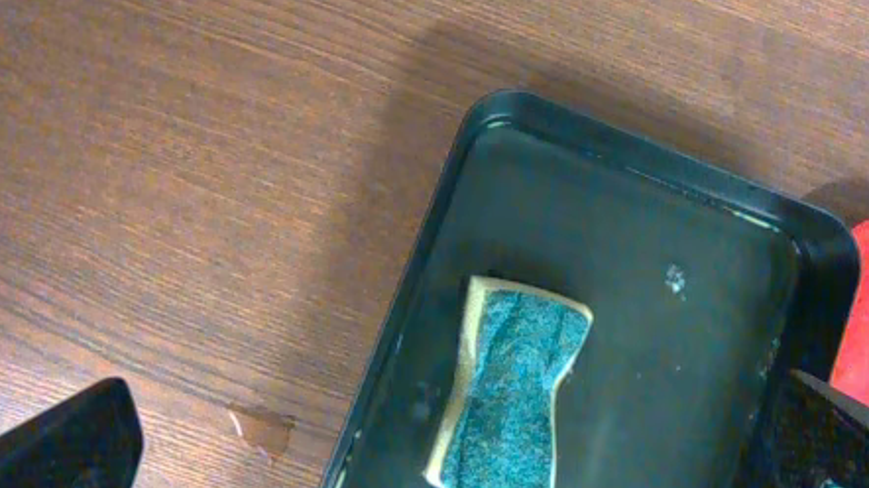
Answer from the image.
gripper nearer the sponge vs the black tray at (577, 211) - The sponge.
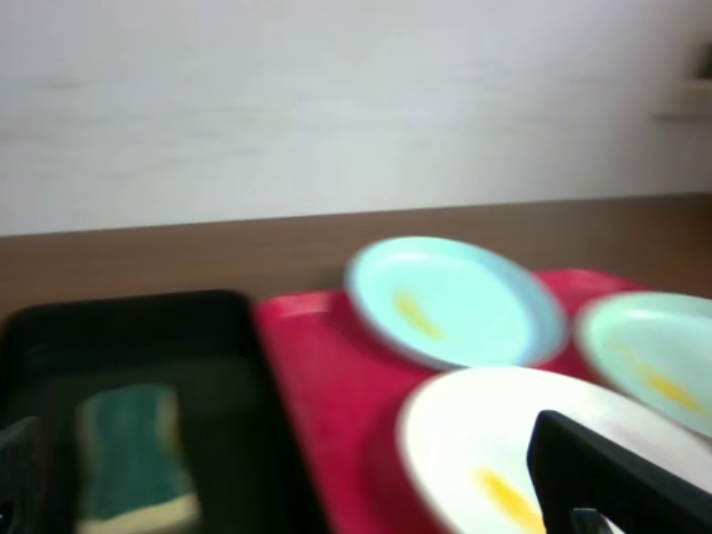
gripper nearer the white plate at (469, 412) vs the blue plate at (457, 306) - The white plate.
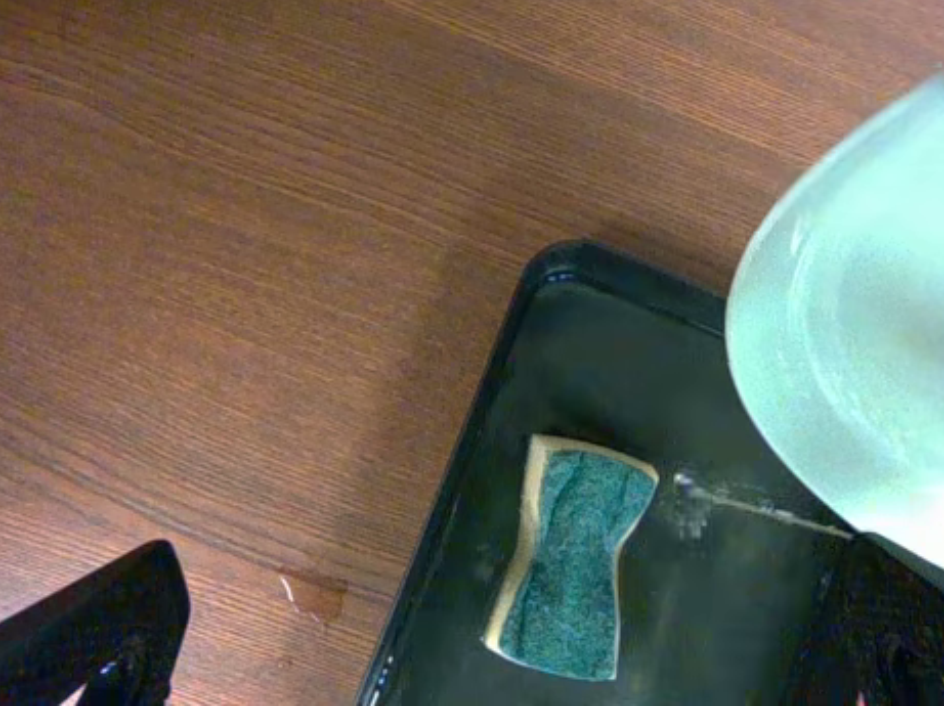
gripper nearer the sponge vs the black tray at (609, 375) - The sponge.
